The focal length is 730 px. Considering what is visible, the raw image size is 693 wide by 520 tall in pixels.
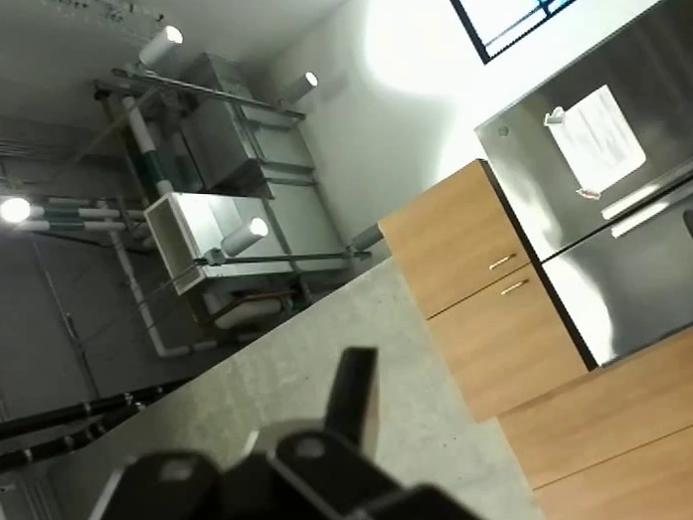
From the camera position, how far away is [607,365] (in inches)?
93.62

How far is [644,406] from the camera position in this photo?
7.676ft

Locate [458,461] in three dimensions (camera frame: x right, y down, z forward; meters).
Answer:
(0.492, 0.887, 3.133)

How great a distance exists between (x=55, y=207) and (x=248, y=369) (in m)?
1.720

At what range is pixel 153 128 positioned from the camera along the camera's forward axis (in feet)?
16.874

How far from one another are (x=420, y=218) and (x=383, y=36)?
2523 millimetres

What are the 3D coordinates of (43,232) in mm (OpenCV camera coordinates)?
(-1810, -162, 4699)

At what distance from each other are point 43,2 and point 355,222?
7.047 feet

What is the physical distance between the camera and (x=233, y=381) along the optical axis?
3.961 meters

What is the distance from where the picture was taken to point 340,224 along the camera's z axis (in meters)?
5.064

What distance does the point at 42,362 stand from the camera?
4.426 metres

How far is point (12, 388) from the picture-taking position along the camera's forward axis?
4257mm

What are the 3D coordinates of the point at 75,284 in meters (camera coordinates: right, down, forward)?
(-1.647, 0.159, 4.737)

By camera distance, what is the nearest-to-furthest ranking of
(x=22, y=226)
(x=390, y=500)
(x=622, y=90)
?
(x=390, y=500), (x=622, y=90), (x=22, y=226)

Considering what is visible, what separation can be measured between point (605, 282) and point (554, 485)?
805mm

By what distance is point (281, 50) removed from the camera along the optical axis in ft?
17.392

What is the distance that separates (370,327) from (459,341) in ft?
2.879

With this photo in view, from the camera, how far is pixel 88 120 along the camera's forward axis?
5235mm

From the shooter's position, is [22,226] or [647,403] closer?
[647,403]

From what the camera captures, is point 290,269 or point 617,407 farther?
point 290,269

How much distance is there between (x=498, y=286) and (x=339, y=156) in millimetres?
2736

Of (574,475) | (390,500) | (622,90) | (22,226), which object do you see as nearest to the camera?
(390,500)

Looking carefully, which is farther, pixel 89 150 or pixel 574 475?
pixel 89 150
